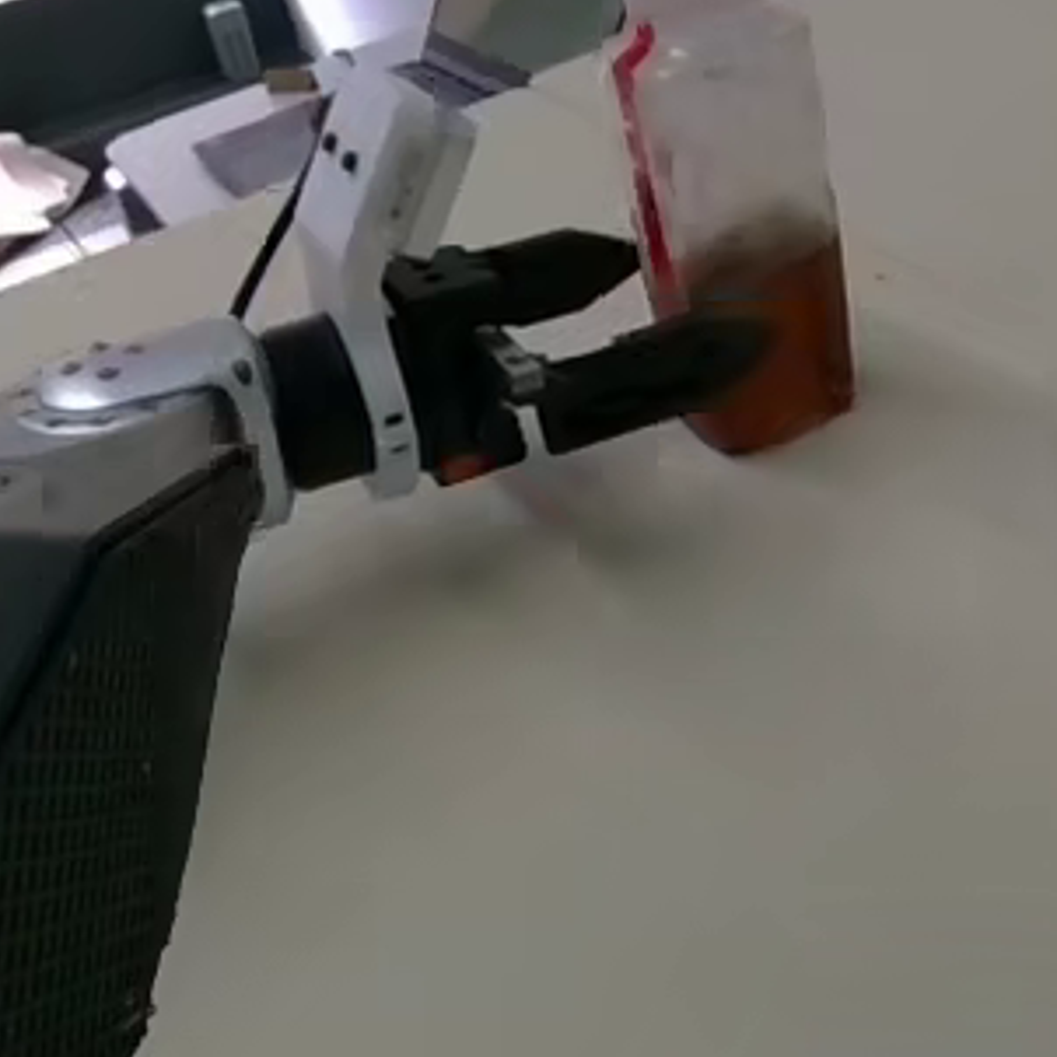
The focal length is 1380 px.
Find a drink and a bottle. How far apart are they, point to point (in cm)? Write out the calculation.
Drink: at (799, 390), depth ≈ 42.8 cm
Bottle: at (715, 75), depth ≈ 37.6 cm
Offset in the image plane ≈ 9.3 cm
Depth offset = 42.8 − 37.6 = 5.2 cm
Total distance = √(offset in the image plane² + depth offset²) = √(9.3² + 5.2²) = 10.7 cm
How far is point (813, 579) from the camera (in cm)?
38.1
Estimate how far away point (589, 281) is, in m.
0.439
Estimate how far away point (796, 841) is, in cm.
31.0
